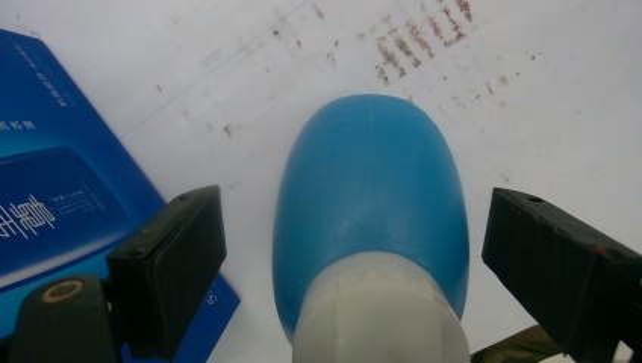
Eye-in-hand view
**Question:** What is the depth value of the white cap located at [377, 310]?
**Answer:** around 5 cm

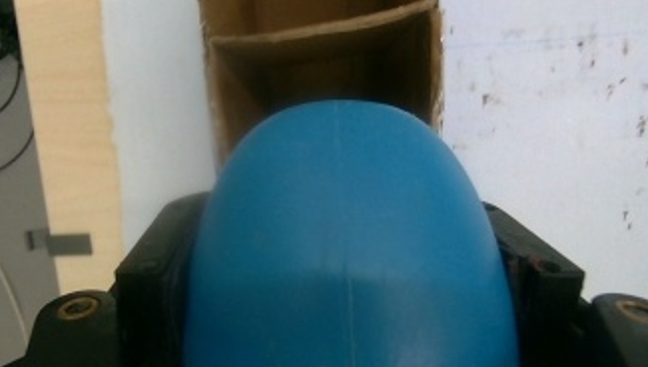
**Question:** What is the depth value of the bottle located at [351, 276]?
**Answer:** around 7 cm

